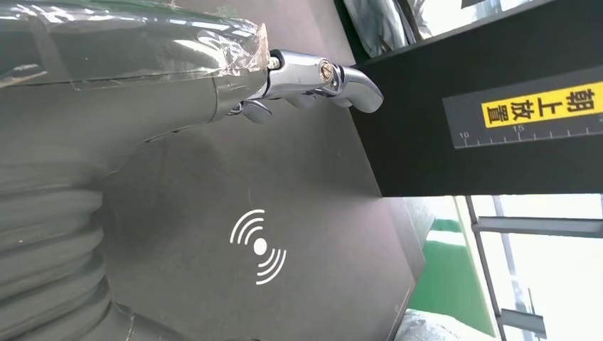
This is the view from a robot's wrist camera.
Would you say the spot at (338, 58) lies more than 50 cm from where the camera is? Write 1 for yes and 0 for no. 0
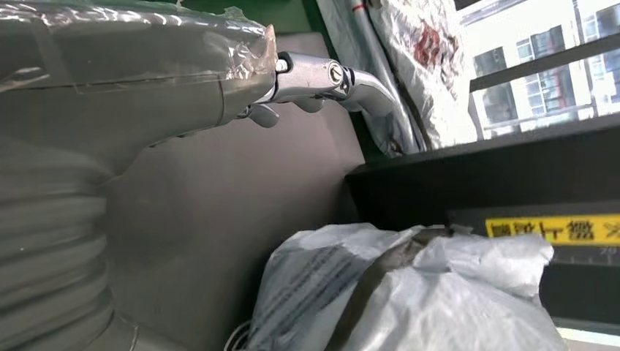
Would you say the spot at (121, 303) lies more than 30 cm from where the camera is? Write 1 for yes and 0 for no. 0
